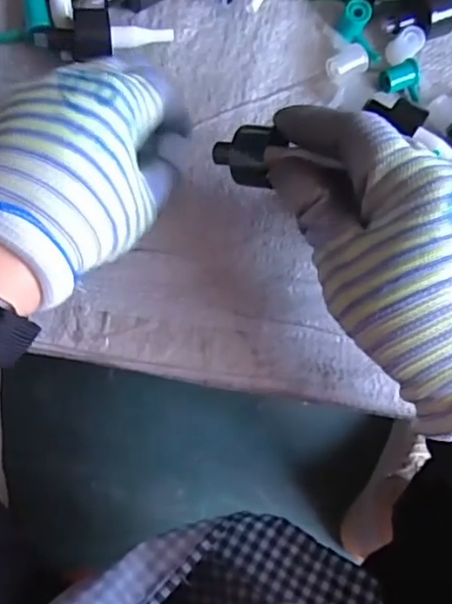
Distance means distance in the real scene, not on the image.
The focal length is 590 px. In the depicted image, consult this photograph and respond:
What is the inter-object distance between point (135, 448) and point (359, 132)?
1.822 feet

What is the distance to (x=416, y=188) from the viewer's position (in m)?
0.243

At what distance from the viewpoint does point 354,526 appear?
73.6 centimetres

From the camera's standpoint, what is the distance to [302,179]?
283 mm

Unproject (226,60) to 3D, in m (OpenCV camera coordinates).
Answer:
(0.000, -0.147, 0.363)

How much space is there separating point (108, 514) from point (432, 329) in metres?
0.565

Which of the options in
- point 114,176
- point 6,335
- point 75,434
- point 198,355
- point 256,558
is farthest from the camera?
point 75,434

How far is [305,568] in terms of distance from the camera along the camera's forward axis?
39.3 cm

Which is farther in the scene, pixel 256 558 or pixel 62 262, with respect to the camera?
pixel 256 558

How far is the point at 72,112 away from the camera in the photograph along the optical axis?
251mm

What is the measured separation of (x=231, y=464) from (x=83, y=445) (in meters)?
0.184

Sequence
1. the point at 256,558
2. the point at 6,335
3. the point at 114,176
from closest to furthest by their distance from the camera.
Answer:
the point at 6,335
the point at 114,176
the point at 256,558

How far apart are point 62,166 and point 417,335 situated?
0.163 metres

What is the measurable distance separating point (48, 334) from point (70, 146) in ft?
0.388

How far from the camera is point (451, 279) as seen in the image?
0.242 m

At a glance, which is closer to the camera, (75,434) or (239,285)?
(239,285)

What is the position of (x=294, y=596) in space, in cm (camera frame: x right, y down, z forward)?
(4.4, 19.1, 38.3)

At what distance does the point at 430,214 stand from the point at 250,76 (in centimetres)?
17.2

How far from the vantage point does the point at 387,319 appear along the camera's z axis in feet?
0.829

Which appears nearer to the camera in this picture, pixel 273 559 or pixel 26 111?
pixel 26 111

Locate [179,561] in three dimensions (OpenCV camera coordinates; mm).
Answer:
(-29, 161, 365)

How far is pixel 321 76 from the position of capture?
0.371 metres

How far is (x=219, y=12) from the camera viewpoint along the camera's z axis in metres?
0.365
